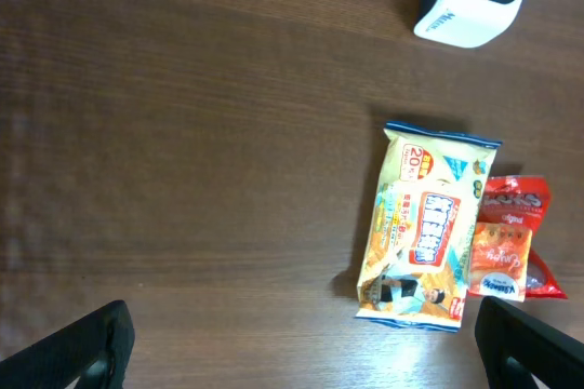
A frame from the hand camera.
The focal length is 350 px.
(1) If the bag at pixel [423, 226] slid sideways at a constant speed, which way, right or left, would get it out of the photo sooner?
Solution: Right
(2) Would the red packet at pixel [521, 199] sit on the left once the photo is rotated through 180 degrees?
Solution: Yes
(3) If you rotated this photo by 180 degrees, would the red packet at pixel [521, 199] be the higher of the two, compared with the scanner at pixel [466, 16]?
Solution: Yes
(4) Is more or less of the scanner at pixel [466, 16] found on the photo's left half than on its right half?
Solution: Less
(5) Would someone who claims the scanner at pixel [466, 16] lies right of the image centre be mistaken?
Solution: No
